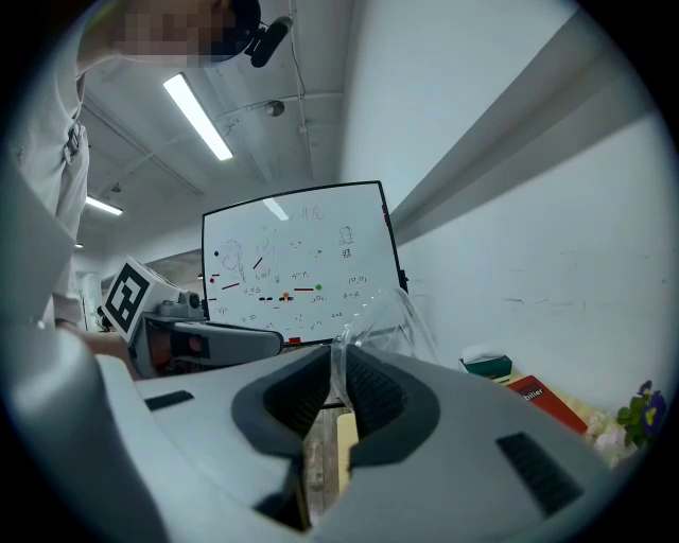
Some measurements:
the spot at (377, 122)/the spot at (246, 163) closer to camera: the spot at (377, 122)
